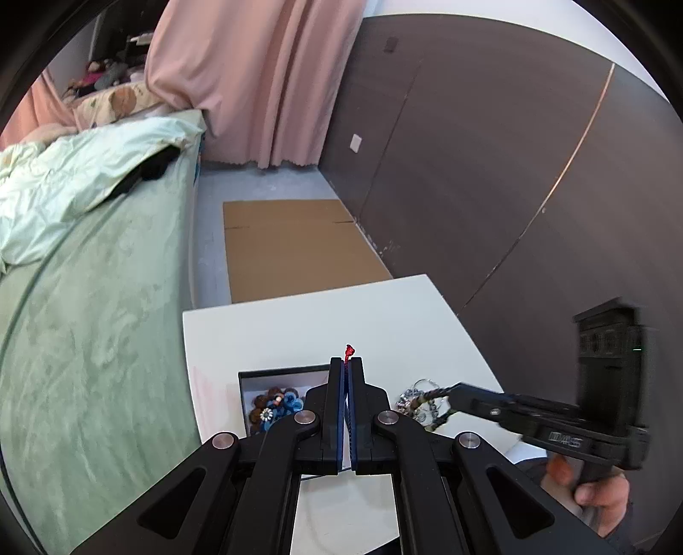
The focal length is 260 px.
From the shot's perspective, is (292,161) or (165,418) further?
(292,161)

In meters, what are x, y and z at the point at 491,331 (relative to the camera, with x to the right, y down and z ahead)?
(0.477, 0.110, 0.750)

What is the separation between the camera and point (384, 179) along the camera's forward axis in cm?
112.9

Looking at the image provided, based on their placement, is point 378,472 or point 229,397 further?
point 229,397

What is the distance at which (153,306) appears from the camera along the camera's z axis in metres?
0.316

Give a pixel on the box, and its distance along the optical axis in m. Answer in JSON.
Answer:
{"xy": [273, 374], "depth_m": 0.261}

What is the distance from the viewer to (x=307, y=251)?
1.154 m

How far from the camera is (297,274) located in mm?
1054

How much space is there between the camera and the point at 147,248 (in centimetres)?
37.8

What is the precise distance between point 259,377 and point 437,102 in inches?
41.54

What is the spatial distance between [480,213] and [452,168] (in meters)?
0.201

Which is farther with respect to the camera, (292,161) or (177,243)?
(292,161)

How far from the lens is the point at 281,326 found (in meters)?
0.359

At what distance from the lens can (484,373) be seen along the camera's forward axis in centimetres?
39.2

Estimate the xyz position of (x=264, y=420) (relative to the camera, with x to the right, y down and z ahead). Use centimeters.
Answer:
(-7.9, 12.5, 23.6)

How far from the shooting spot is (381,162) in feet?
3.682

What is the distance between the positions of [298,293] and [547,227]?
871 mm

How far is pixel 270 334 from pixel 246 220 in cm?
101.6
